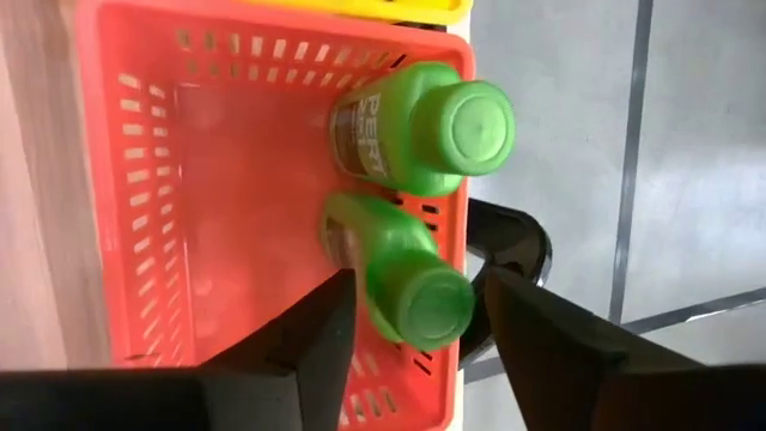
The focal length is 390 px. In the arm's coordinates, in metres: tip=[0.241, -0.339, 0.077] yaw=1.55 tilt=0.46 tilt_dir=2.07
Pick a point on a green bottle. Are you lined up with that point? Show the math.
Green bottle: pixel (378, 243)
Going straight down, the gripper lands at: (428, 281)
Offset right in the image ≈ -0.009 m
Offset up in the image ≈ 0.009 m
Image right, in the arm's axes = (cos(yaw), sin(yaw)) = (cos(1.55), sin(1.55)) = (0.021, 1.000)
Image up, in the arm's axes = (-sin(yaw), cos(yaw)) = (-1.000, 0.021)
Move = offset right × image right + offset up × image up = -0.009 × (0.021, 1.000) + 0.009 × (-1.000, 0.021) = (-0.009, -0.009) m
Goal = tip + move = (0.241, -0.339) + (-0.009, -0.009) = (0.232, -0.348) m
Length of the move = √((-0.009)² + (-0.009)²) = 0.013 m
Lined up (within 0.02 m)? 0.013 < 0.02, so yes
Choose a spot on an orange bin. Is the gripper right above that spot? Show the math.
Orange bin: pixel (217, 77)
Going straight down, the gripper lands at: (428, 281)
Offset right in the image ≈ -0.052 m
Offset up in the image ≈ 0.065 m
Image right, in the arm's axes = (cos(yaw), sin(yaw)) = (cos(1.55), sin(1.55)) = (0.021, 1.000)
Image up, in the arm's axes = (-sin(yaw), cos(yaw)) = (-1.000, 0.021)
Move = offset right × image right + offset up × image up = -0.052 × (0.021, 1.000) + 0.065 × (-1.000, 0.021) = (-0.066, -0.051) m
Goal = tip + move = (0.241, -0.339) + (-0.066, -0.051) = (0.175, -0.390) m
Length of the move = √((-0.066)² + (-0.051)²) = 0.083 m
Lined up (within 0.02 m)? 0.083 ≥ 0.02, so no
